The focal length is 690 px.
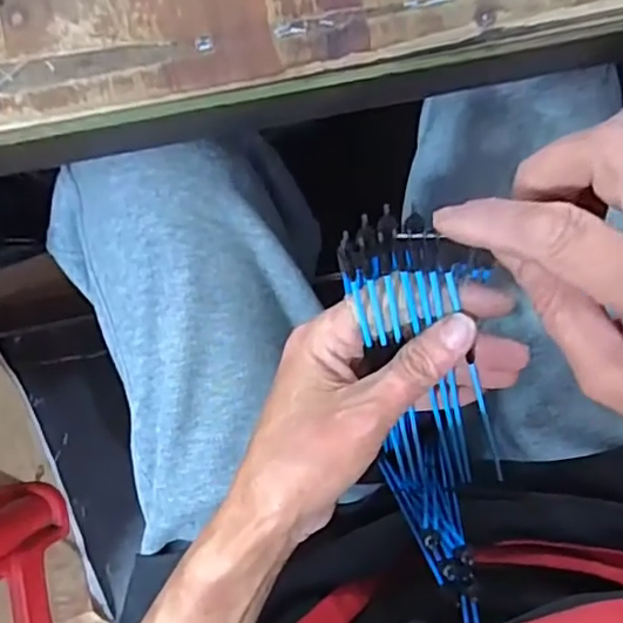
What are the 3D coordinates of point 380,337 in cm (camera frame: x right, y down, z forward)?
(3.0, 1.5, 29.8)

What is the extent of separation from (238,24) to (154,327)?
0.531 ft

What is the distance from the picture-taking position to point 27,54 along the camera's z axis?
0.35 m

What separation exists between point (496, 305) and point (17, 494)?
0.96m

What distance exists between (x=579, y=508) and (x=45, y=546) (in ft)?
2.77

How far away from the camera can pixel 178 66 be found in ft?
1.14

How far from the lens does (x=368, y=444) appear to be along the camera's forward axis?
0.913ft

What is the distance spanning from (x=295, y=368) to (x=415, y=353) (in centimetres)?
5.2

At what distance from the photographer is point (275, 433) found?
11.20 inches

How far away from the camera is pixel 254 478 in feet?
0.92

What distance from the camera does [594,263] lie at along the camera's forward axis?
213 mm

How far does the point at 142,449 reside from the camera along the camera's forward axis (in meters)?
0.42

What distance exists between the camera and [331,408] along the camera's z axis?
28.0 cm

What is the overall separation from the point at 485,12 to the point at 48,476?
0.94 metres

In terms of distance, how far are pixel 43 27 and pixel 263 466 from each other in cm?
22.7

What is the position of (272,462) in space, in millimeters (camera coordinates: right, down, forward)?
(-16, 66, 279)

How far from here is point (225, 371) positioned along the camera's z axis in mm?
410

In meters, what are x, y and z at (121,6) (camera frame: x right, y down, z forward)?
(-0.085, -0.131, 0.350)
